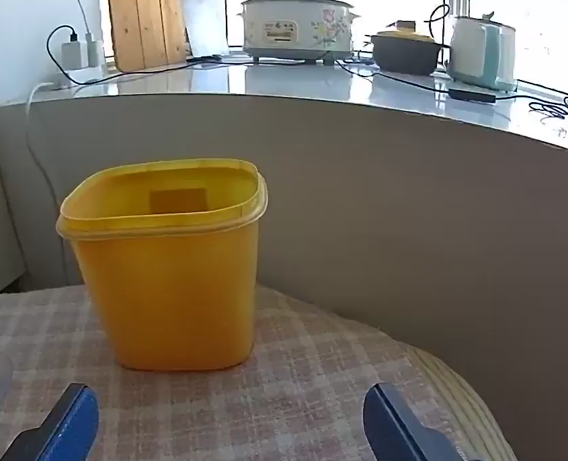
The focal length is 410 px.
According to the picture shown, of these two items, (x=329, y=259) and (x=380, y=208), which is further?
(x=329, y=259)

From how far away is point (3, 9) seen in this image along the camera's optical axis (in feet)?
1.588

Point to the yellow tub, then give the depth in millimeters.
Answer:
[173,269], 252 millimeters

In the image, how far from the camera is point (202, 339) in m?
0.288

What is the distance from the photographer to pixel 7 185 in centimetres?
57.3

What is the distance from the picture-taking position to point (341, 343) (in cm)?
33.6

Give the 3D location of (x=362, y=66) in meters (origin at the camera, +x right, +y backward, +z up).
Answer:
(0.189, -0.900, 0.383)

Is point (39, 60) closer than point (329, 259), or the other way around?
point (329, 259)

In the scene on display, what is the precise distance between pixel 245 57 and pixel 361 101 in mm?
802

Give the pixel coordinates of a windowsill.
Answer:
(307, 84)

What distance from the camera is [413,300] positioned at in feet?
1.380

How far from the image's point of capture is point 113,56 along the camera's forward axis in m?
0.766

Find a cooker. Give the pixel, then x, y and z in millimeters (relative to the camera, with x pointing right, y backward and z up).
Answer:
[297,23], at (38, -775, 424)

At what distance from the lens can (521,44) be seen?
0.884 m

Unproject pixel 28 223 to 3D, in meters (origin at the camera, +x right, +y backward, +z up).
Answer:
(-0.419, -0.593, 0.022)

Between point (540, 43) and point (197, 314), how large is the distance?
1108mm

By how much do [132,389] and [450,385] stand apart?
0.251 meters

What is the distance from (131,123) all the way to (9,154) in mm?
267

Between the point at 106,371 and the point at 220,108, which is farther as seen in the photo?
the point at 220,108

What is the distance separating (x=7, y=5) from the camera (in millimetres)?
489
